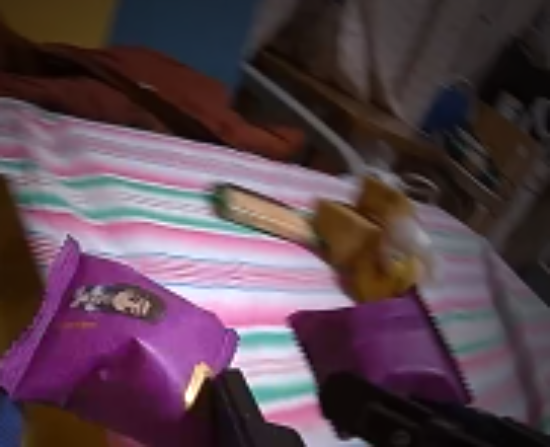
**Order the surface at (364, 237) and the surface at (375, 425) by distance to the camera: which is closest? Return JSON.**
{"value": "surface at (375, 425)"}

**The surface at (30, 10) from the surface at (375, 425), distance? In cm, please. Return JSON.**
{"value_cm": 96}

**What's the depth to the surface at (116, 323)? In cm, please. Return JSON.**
{"value_cm": 10}

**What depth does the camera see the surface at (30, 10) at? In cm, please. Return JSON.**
{"value_cm": 84}

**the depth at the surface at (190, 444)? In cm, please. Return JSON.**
{"value_cm": 10}

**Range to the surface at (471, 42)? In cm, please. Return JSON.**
{"value_cm": 212}

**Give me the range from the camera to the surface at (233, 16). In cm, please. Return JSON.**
{"value_cm": 114}

